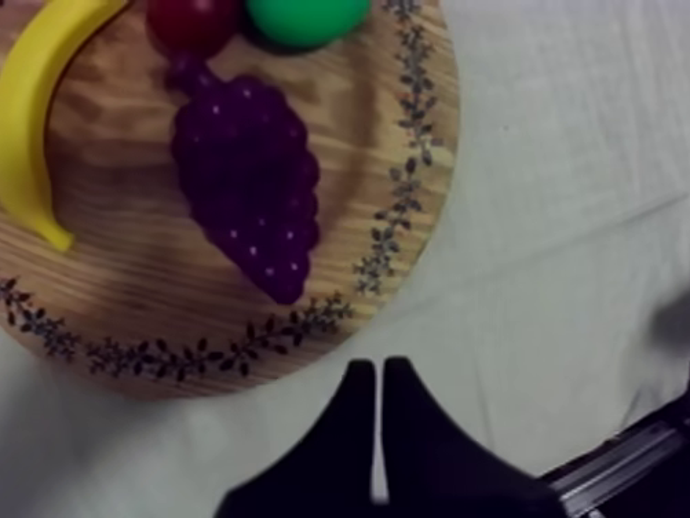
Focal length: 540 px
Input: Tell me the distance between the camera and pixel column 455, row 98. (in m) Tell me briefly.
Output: Roughly 0.294 meters from the viewpoint.
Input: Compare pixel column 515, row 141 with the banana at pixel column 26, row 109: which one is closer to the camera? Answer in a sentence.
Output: That would be the banana at pixel column 26, row 109.
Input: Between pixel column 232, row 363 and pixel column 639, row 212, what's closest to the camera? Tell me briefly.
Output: Closer: pixel column 232, row 363
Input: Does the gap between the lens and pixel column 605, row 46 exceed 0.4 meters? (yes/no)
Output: No
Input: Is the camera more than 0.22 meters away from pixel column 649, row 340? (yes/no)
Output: Yes
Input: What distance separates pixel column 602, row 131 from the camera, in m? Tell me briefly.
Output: Close to 0.328 meters.
